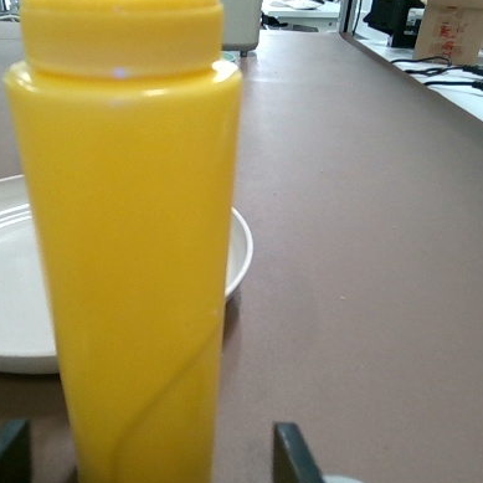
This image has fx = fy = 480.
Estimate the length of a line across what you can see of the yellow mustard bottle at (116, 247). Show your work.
True size ≈ 4.0 cm
Opposite edges: (40, 247), (227, 247)
Size in pixels = 227 - 40 = 187 px
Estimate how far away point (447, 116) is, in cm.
62.8
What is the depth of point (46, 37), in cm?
7.6
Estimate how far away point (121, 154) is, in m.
0.081
